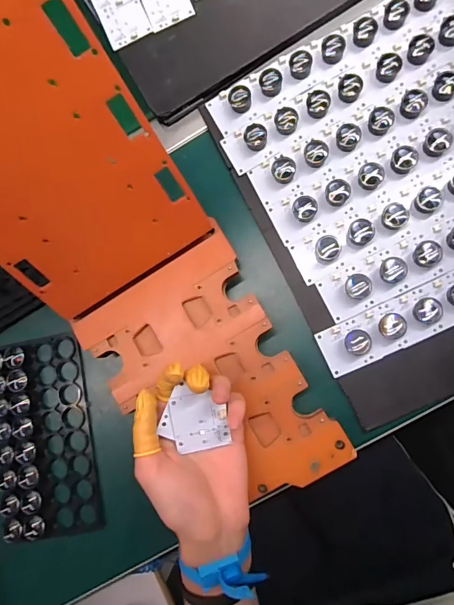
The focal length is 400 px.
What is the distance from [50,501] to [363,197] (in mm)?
425

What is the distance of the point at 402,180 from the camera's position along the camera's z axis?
38.4cm

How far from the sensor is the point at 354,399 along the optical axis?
372mm

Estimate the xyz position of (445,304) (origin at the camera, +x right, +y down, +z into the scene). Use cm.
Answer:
(19.9, 0.2, 36.6)

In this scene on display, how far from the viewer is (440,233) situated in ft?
1.223

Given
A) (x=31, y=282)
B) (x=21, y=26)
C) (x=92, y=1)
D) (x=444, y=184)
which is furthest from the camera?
(x=92, y=1)

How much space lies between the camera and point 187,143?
1.415 ft

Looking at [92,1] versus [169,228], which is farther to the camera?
[92,1]

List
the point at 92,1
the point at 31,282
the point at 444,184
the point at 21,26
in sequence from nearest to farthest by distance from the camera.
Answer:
1. the point at 21,26
2. the point at 31,282
3. the point at 444,184
4. the point at 92,1

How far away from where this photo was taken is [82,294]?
36.7 cm

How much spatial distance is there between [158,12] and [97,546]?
0.552m

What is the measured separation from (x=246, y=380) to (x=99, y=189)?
20.1cm

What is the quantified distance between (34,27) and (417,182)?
1.090 feet

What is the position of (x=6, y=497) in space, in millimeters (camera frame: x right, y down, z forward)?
(-214, 190, 390)

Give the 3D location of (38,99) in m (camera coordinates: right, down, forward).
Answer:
(-0.125, -0.135, 0.267)

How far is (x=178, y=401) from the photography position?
31.5cm

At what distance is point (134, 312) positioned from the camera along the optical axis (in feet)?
1.243

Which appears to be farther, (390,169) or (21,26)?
(390,169)

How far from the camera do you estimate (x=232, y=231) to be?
0.419 meters

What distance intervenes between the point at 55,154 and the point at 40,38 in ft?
0.231

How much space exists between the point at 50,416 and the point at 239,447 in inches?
8.12

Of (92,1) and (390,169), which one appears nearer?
(390,169)

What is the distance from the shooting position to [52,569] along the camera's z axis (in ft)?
1.293
